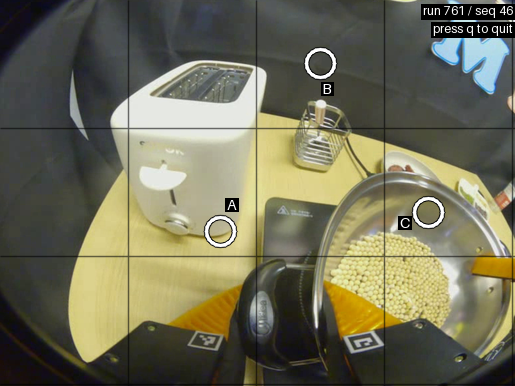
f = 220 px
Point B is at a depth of 40 cm.
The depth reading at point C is 21 cm.
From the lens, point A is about 26 cm away.
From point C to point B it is 44 cm.
